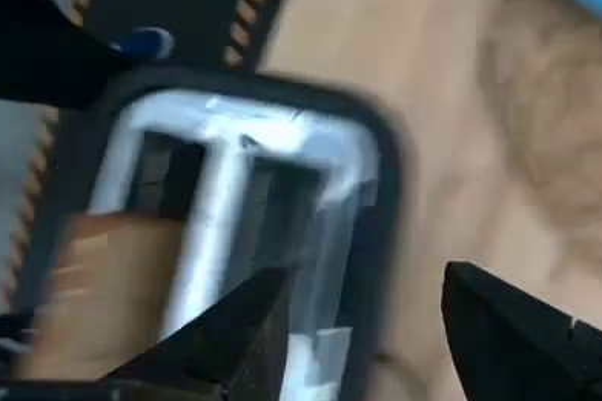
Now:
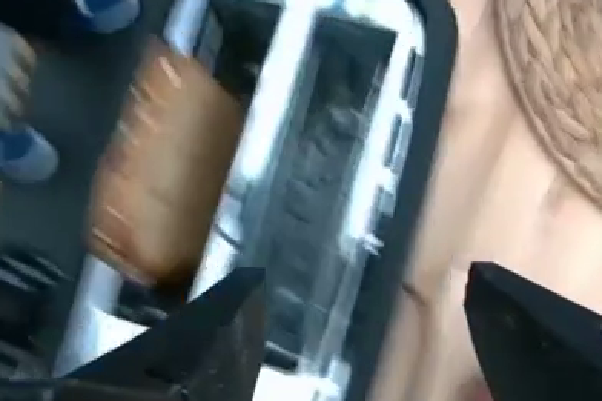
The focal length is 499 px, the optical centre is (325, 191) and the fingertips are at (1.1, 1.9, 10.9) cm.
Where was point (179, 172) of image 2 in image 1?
[120, 321]
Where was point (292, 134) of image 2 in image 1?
[236, 263]
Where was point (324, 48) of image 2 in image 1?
[271, 175]
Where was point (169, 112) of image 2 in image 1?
[99, 273]
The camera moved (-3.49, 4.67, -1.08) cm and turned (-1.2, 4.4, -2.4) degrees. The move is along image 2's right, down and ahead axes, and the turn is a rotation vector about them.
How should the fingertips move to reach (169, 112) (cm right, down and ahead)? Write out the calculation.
Match in image 1: (99, 273)
Lens distortion: small
Corrected for the turn = (99, 273) rotated by (1.2, -4.4, 2.4) degrees = (49, 255)
Shift in y = 255 - 112 = 143 px
Pixels from centre = 255 - 191 = 64 px
Depth = (focal length × move down - pixels from centre × move ahead) / shift = (499 × 4.67 - 64 × (-1.08)) / 143 = (2330.33 - (-69.12)) / 143 = 2399.45 / 143 = 16.8 cm
Right of the camera = (x - centre x) × depth / focal length = (169 - 325) × 16.8 / 499 = -5.3 cm
Down from the camera = (y - centre y) × depth / focal length = (112 - 191) × 16.8 / 499 = -2.7 cm
Offset = (right, down, depth) - fingertips = (-5.3, -2.7, 16.8) - (1.1, 1.9, 10.9) = (-6.4, -4.6, 5.9) cm
Between the fingers? no
